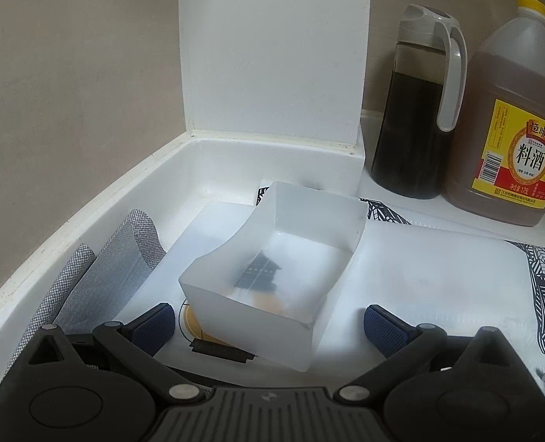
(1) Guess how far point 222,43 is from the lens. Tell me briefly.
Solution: Somewhere near 194 millimetres.
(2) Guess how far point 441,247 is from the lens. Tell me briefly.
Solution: Somewhere near 186 millimetres.
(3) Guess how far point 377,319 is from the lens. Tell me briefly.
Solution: Somewhere near 121 millimetres.
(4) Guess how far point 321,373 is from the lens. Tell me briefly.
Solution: Somewhere near 123 millimetres.
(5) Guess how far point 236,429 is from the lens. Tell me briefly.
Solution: Somewhere near 46 millimetres.
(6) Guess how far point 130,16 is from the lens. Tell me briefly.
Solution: Somewhere near 135 millimetres.
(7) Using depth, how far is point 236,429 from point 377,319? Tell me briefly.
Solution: About 94 millimetres.
